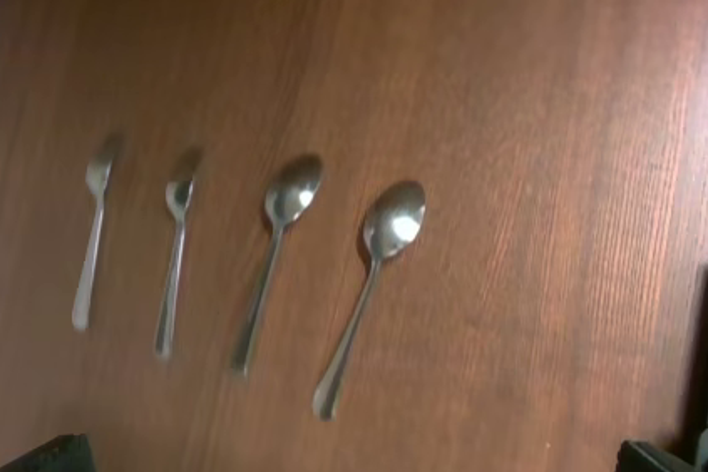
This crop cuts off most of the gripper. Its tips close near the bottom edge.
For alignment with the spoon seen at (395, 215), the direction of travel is right.
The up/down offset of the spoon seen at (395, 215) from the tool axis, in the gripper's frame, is 6.5 cm down.
